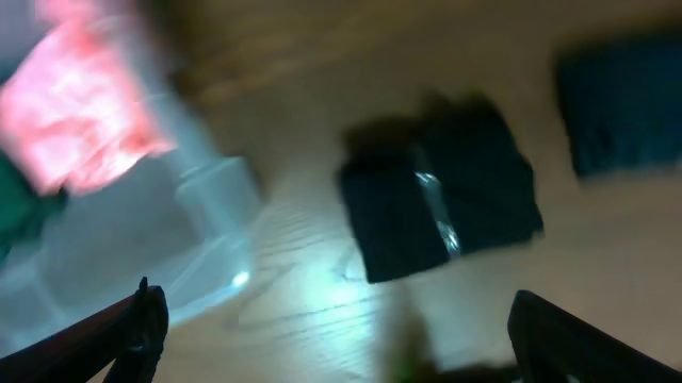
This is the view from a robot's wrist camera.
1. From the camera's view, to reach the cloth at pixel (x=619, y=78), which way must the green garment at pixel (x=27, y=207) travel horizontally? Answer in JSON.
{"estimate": "right"}
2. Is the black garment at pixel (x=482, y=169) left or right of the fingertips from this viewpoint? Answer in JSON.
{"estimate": "right"}
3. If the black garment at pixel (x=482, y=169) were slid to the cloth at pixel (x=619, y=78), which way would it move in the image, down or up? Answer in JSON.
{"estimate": "up"}
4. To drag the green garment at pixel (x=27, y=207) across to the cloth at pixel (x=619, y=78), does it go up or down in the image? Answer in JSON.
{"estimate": "up"}
